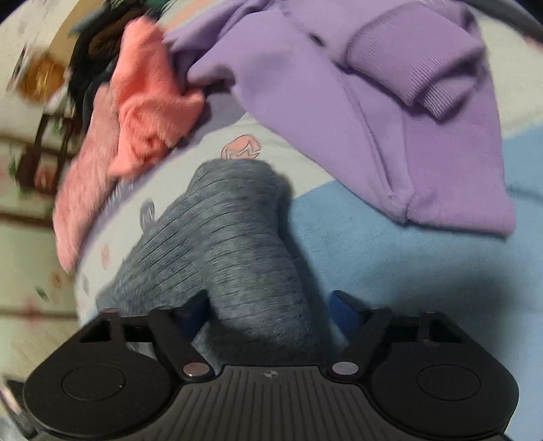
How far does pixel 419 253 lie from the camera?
11.5cm

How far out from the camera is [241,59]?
16.8cm

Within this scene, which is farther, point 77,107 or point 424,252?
point 77,107

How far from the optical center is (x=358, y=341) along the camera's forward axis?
70 millimetres

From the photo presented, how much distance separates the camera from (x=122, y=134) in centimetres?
27.8

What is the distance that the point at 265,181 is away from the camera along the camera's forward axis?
134mm

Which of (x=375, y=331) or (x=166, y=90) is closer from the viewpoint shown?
(x=375, y=331)

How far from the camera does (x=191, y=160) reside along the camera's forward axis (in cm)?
24.7

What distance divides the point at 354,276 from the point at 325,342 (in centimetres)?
3.9

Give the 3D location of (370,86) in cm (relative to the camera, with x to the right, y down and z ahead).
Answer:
(6.3, -9.7, 13.3)

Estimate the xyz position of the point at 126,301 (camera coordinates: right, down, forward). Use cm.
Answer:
(-9.8, 4.3, 14.5)

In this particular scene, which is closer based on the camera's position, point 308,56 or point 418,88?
point 418,88

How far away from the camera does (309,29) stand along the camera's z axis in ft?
0.45

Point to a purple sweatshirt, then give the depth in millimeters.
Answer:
(373, 101), 134 millimeters

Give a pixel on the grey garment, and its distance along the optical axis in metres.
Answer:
(234, 244), 0.123 metres

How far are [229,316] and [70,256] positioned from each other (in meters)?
0.57

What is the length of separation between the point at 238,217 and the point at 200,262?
0.101 feet

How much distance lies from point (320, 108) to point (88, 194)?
16.99 inches

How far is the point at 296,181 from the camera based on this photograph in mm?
165

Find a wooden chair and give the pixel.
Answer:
(37, 149)
